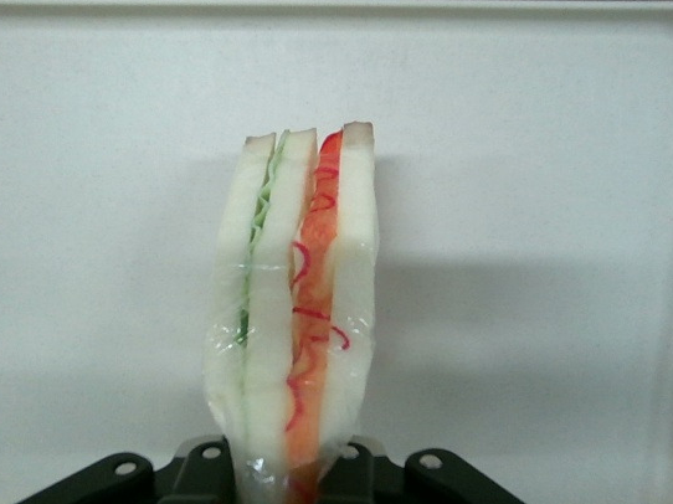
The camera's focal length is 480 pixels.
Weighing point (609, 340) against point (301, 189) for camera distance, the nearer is point (301, 189).
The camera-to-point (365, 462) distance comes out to 11.3 cm.
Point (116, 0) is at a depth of 21.2 cm.
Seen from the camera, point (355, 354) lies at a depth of 12.7 cm.
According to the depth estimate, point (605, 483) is 25.0 cm from the camera.
